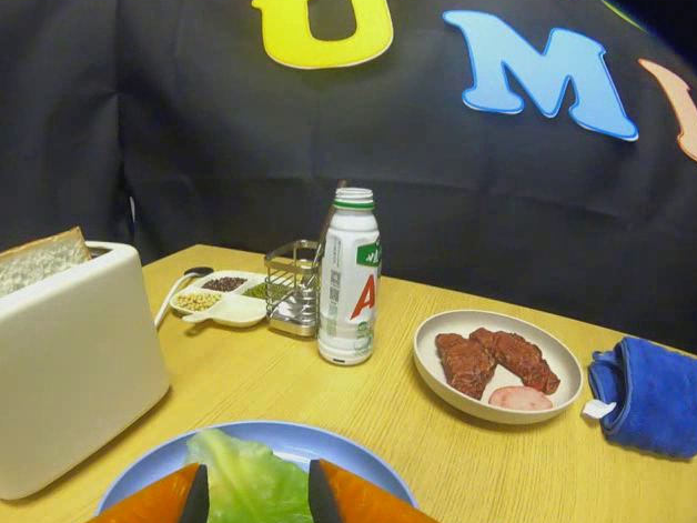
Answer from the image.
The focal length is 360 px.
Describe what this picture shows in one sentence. A gripper with orange fingers is over a leafy green item on a blue plate, on a wooden table that also holds a toaster with bread, a divided dish, a metal rack, a bottle, a bowl of meat and a folded blue cloth, with a black backdrop behind.
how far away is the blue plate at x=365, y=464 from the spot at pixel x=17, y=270 30.8 cm
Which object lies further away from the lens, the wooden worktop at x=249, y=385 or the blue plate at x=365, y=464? The wooden worktop
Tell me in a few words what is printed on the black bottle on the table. The bottle is white, with a red letter A.
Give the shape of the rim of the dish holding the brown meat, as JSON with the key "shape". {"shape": "round"}
